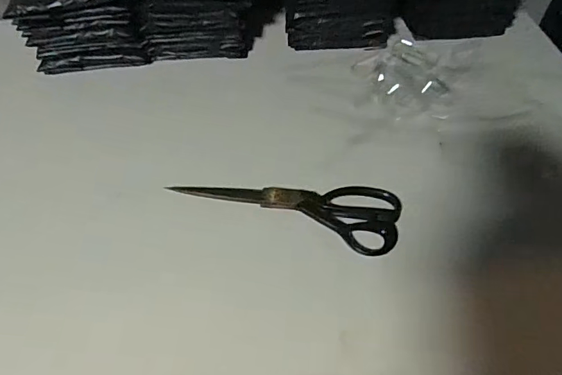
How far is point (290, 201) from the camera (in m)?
0.495
